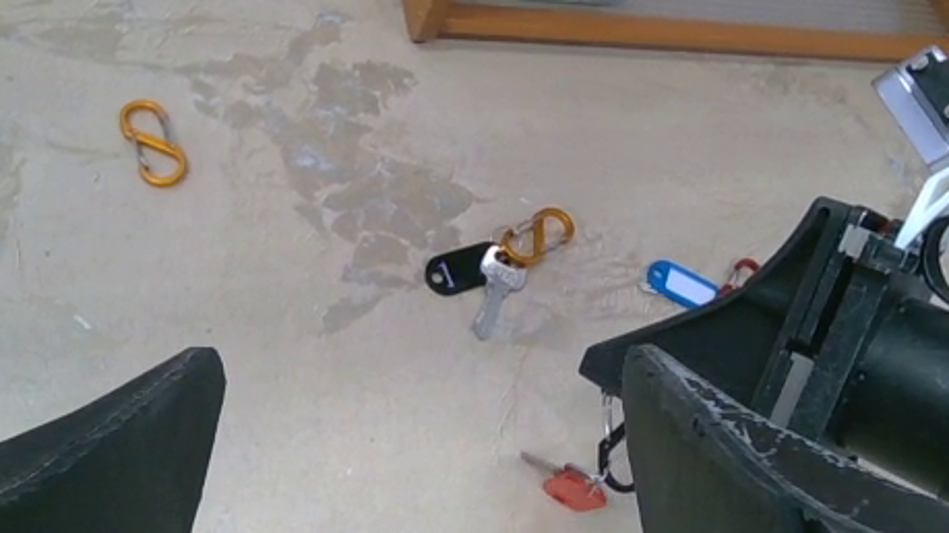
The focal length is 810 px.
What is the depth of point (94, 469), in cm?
9.4
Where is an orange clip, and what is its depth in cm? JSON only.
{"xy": [131, 131], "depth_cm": 40.1}
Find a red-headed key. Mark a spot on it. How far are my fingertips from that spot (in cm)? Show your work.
Where the fingertips would meet: at (420, 365), depth ≈ 14.8 cm
Red-headed key: at (571, 486), depth ≈ 36.5 cm
Forward = object depth − fingertip depth = 36.5 − 14.8 = 21.7 cm
Right of the fingertips ≈ 5.6 cm
Down from the fingertips ≈ 9.2 cm
Total distance = √(forward² + right² + down²) = √(21.7² + 5.6² + 9.2²) = 24.2 cm
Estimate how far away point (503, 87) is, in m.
0.49
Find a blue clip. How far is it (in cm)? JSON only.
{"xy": [677, 284], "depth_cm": 45.6}
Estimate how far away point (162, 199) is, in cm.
39.2
